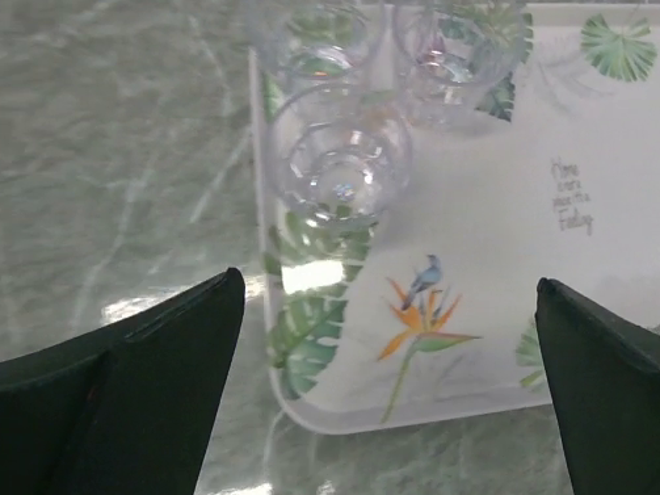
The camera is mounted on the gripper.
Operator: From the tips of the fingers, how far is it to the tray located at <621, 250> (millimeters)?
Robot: 303 millimetres
